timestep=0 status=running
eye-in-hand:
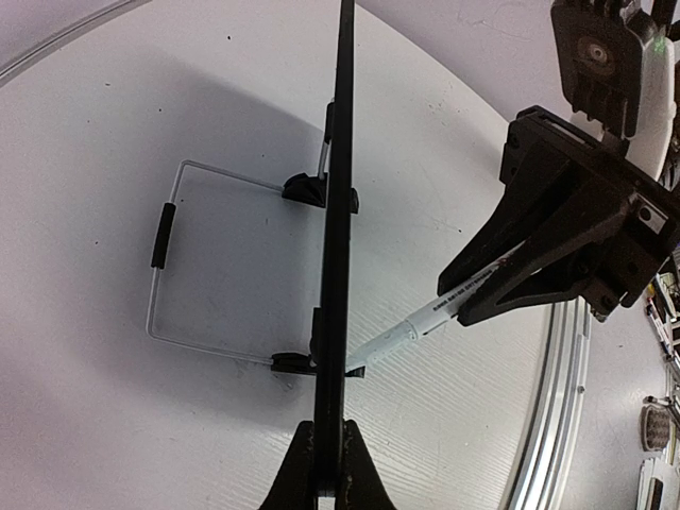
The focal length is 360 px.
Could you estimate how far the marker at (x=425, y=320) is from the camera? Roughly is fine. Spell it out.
Thirteen centimetres.

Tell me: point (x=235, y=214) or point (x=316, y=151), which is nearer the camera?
Point (x=235, y=214).

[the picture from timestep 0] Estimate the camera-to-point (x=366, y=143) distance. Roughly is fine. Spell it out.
Forty-one centimetres.

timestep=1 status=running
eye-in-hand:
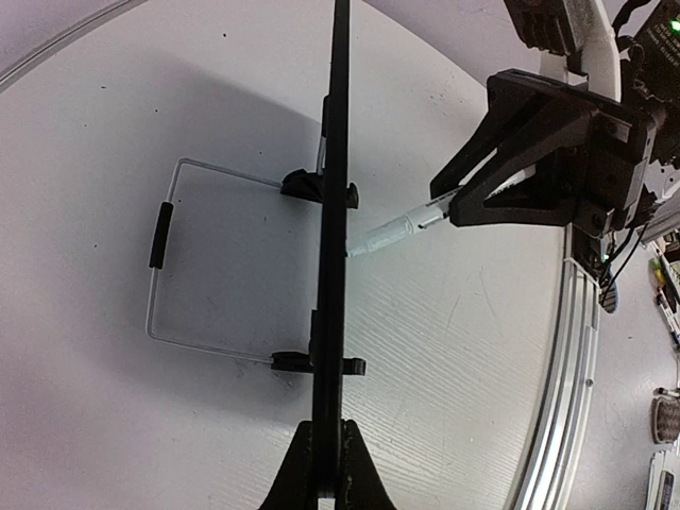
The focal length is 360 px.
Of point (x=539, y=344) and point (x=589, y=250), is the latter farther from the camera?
Yes.

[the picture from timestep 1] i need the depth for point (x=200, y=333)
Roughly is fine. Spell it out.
Twenty-six centimetres.

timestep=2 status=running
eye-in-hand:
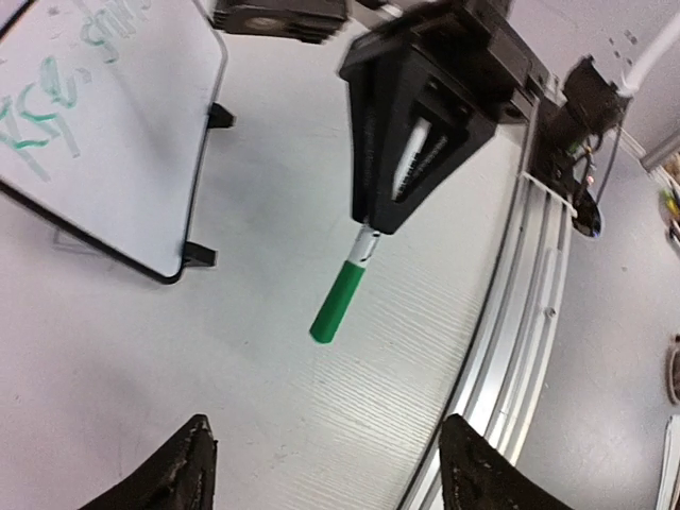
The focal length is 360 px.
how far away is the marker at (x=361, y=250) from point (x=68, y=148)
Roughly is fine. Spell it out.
Seventeen centimetres.

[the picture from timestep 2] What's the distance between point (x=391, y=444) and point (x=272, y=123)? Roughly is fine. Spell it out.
Thirty-four centimetres.

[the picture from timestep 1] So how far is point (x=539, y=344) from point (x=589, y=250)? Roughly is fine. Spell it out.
Twenty-two centimetres.

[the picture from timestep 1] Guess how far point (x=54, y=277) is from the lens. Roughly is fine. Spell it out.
Twenty-two centimetres.

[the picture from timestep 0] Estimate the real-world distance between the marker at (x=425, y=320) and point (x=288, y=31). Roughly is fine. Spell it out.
Forty-seven centimetres.

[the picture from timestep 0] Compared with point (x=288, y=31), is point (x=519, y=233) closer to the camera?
Yes.

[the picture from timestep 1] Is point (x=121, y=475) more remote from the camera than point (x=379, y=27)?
No.

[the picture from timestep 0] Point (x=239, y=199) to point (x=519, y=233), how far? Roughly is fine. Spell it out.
Twenty-four centimetres.

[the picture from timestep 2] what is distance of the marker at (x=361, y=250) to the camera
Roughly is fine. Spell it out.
Seventeen centimetres.

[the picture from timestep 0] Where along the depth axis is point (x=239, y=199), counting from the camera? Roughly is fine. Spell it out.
Thirty-one centimetres.

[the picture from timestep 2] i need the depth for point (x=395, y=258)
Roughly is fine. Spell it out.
Thirty-four centimetres.

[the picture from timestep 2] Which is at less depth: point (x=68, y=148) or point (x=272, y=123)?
Point (x=68, y=148).

